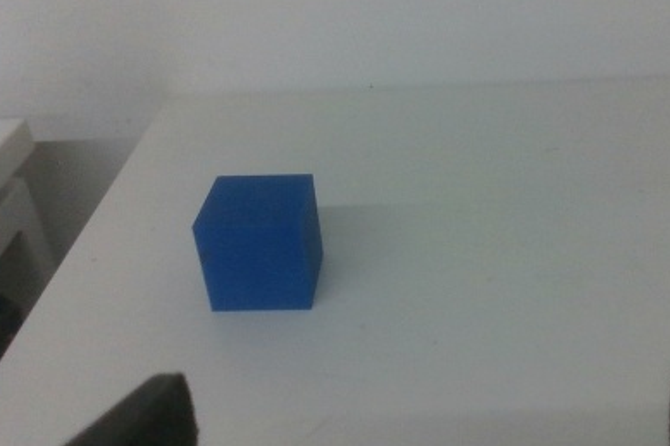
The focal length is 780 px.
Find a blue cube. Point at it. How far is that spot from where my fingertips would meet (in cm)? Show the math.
Where the fingertips would meet: at (440, 425), depth ≈ 11.9 cm
Blue cube: at (255, 224), depth ≈ 36.4 cm
Ahead = object depth - fingertip depth = 36.4 - 11.9 = 24.5 cm
Right of the fingertips ≈ -7.8 cm
Down from the fingertips ≈ -3.0 cm
Straight-line distance = √(ahead² + right² + down²) = √(24.5² + (-7.8)² + (-3.0)²) = 25.9 cm
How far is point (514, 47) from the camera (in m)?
0.613
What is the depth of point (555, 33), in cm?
60.7
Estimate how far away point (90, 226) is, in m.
0.476
